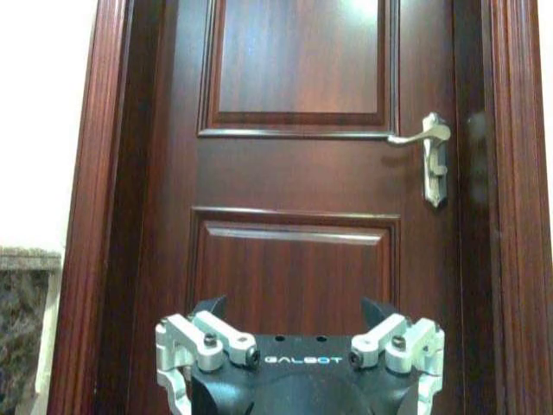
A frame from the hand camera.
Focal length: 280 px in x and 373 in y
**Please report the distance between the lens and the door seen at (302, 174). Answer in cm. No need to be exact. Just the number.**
59

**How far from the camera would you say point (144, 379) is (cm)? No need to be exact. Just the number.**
58

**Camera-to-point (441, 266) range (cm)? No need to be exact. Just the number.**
54

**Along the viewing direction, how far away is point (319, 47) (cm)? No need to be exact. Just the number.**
62

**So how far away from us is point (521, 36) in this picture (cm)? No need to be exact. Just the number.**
46

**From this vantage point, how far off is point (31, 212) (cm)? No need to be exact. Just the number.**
53

